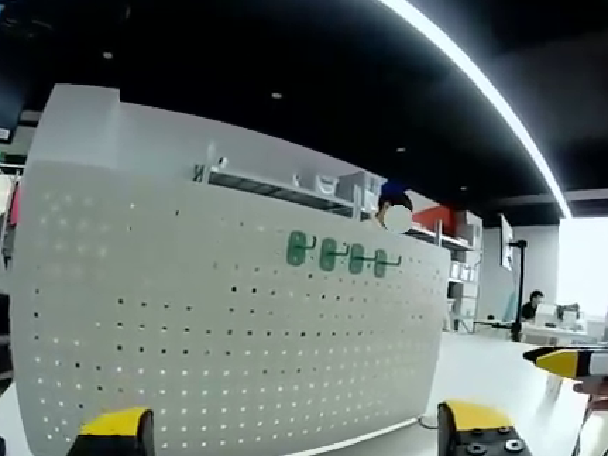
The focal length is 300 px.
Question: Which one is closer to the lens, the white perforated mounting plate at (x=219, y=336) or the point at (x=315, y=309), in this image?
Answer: the white perforated mounting plate at (x=219, y=336)

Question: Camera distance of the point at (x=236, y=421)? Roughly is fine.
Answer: 32 centimeters

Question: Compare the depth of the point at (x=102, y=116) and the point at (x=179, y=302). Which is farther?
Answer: the point at (x=102, y=116)

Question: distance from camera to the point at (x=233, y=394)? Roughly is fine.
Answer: 32 centimeters

